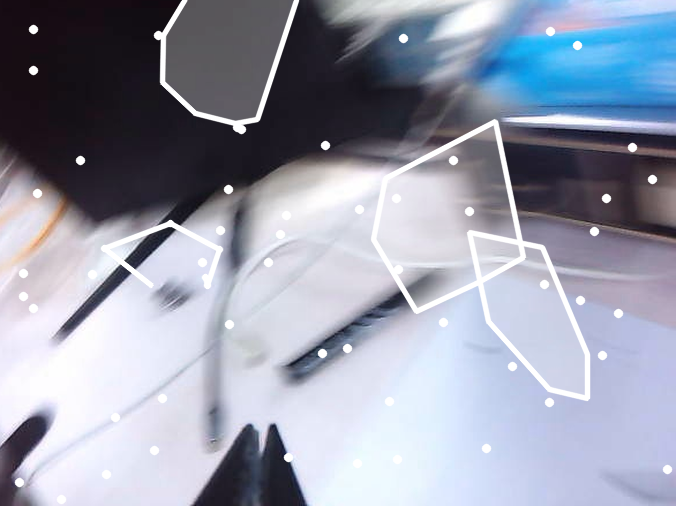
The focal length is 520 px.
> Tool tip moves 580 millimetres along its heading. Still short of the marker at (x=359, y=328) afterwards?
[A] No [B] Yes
A
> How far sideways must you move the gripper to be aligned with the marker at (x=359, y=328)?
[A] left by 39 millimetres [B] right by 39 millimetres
B
